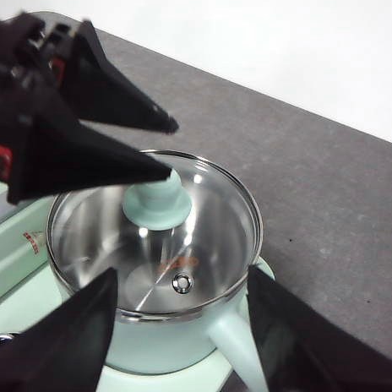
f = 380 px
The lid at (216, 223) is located 19.4 centimetres from the end effector's fingertips.
